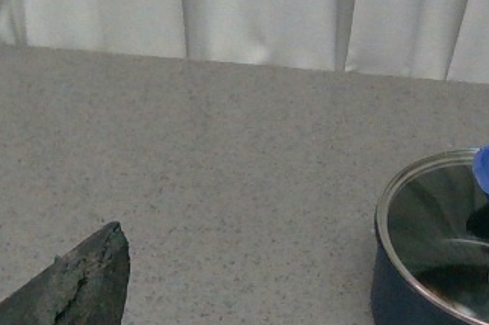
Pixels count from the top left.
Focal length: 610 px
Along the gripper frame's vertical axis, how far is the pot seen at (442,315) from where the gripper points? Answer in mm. 186 millimeters down.
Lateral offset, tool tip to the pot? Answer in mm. 58 millimeters to the right.
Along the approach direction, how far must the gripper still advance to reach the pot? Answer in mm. Approx. 160 millimeters.
